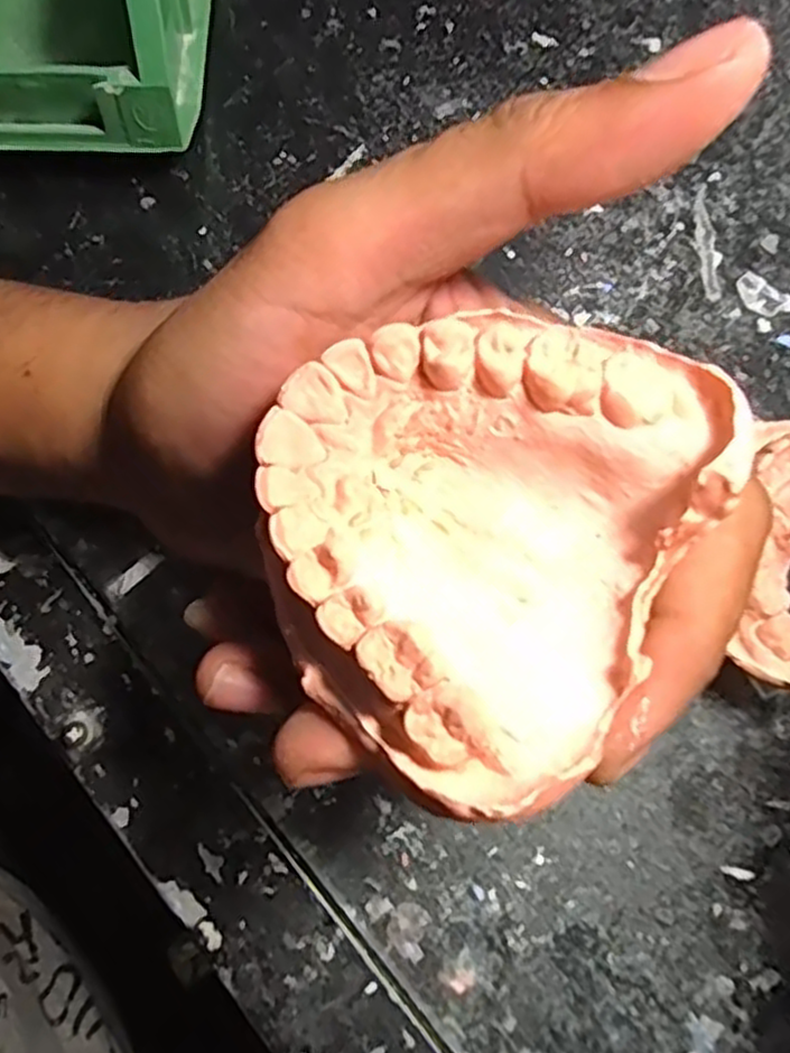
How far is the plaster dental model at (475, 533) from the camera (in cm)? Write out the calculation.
Endpoints: (504, 310), (504, 820)
Actual size ~ 7.7 cm
Size in the image = 820 - 310 = 510 px
Focal length ~ 770 px
Depth = focal length * actual size / size in the image = 770 * 7.7 / 510 = 11.6 cm
